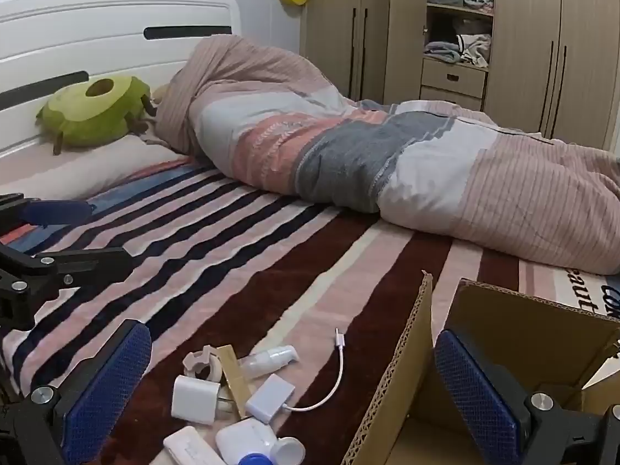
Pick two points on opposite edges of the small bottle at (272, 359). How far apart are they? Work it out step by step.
Physical size ≈ 5.9 cm
Endpoints: (243, 371), (296, 351)
Apparent size = √((296 - 243)² + (371 - 351)²) = 57 px
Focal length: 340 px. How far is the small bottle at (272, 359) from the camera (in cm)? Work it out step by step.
Distance = focal length × physical size / apparent size = 340 × 5.9 / 57 = 35.2 cm
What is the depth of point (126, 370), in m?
0.092
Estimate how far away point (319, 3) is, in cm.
192.8
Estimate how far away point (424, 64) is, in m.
1.800
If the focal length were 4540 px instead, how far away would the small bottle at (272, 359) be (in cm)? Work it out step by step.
Distance = focal length × physical size / apparent size = 4540 × 5.9 / 57 = 469.9 cm
